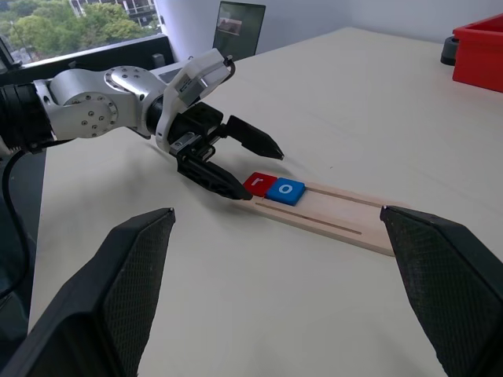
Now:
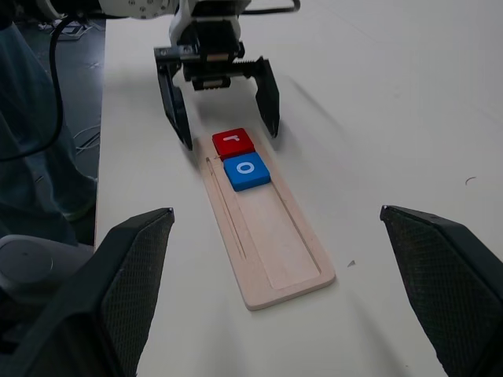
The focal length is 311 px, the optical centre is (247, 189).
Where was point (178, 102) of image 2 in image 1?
moved
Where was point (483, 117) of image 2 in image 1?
[422, 165]
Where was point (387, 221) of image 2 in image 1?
on the gripper
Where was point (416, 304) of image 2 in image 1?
on the gripper
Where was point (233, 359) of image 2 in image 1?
out of view
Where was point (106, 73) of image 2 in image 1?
[50, 193]
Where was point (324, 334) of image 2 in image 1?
out of view
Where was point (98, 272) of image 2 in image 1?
on the gripper
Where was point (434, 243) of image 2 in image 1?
on the gripper
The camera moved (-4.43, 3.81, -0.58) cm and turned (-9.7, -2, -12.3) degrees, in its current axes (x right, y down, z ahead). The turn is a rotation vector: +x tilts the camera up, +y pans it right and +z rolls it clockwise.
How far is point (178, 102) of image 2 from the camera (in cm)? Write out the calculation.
Match in image 1: it moved, so can't triangulate
Depth ≈ 25.5 cm
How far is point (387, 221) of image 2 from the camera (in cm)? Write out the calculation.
Match in image 1: it moves with the camera, so can't triangulate
Depth ≈ 9.9 cm
